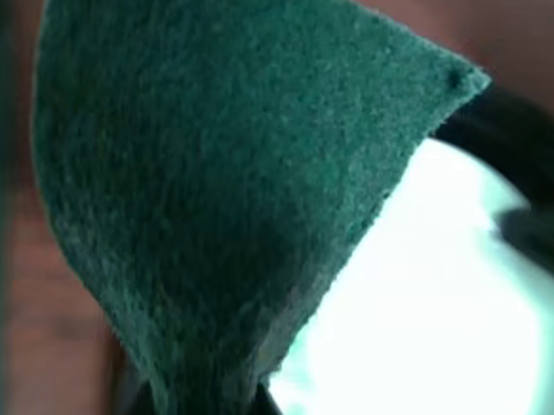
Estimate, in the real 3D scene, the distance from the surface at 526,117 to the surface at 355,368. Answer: 18.5 centimetres.
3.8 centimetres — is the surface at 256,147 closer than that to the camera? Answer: No.
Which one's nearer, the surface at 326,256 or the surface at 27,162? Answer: The surface at 326,256.
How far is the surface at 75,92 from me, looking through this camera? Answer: 8.6 centimetres.
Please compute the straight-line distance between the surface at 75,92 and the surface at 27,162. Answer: 17.0 centimetres.
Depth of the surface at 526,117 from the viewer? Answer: 37.6 centimetres.
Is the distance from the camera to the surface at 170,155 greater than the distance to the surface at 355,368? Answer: No.
